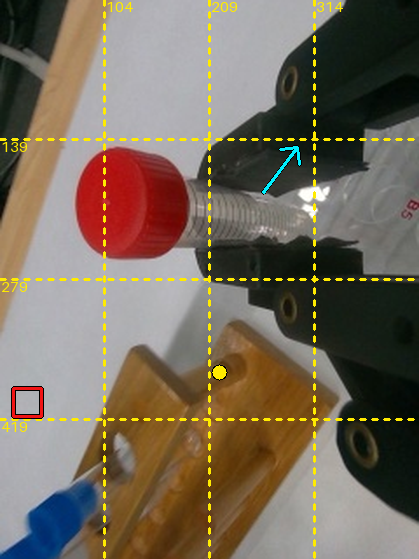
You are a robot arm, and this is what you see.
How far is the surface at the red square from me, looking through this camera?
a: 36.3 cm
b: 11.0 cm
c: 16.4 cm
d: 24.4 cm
a
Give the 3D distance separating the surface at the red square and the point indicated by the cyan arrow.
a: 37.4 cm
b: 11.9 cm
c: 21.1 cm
a
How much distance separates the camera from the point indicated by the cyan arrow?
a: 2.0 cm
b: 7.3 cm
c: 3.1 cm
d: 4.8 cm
b
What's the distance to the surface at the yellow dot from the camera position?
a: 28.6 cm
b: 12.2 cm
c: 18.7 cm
c
